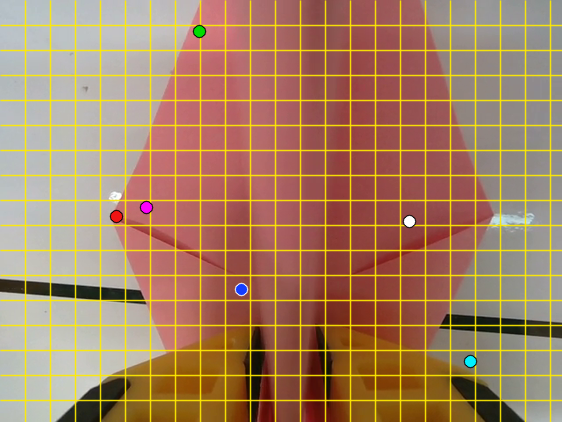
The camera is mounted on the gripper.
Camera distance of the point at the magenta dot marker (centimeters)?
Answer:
roughly 9.1 centimetres
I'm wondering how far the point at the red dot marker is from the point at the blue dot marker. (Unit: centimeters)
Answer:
roughly 3.9 centimetres
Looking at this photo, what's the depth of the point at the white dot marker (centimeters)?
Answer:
roughly 8.3 centimetres
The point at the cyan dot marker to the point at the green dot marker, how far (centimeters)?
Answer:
roughly 10.8 centimetres
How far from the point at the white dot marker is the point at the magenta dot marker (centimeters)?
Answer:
roughly 6.7 centimetres
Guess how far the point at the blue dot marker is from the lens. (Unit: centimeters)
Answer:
roughly 9.0 centimetres
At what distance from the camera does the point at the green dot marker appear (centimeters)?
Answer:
roughly 8.6 centimetres
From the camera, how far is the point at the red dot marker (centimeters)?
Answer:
roughly 9.3 centimetres
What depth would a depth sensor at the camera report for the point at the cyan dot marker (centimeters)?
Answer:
roughly 8.8 centimetres
